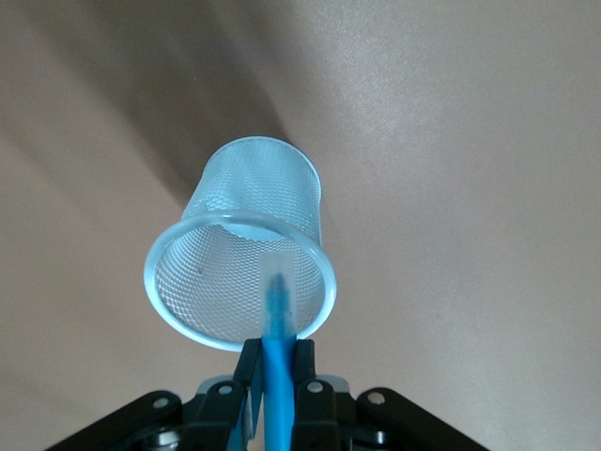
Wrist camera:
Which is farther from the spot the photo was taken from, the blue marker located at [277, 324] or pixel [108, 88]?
Pixel [108, 88].
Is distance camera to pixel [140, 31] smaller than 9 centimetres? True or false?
False.
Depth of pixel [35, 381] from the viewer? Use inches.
14.9 inches.
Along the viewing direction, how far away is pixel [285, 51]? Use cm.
19.5 centimetres.
